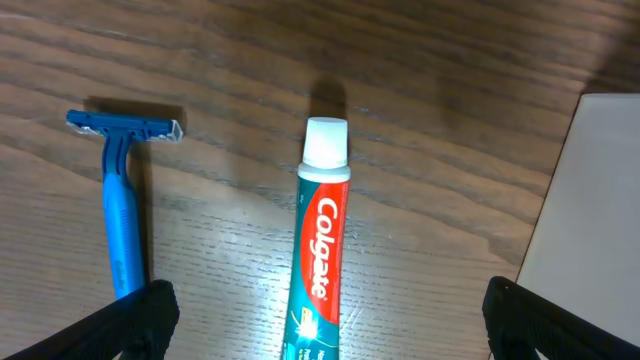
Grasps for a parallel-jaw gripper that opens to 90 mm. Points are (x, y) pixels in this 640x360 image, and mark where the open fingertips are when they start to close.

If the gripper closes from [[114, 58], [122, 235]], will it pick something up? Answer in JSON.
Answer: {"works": false, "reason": "finger_hits_object"}

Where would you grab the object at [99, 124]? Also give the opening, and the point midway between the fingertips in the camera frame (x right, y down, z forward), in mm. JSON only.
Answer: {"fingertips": [[97, 198], [171, 207]], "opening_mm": 33, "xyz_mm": [-83, 10, 144]}

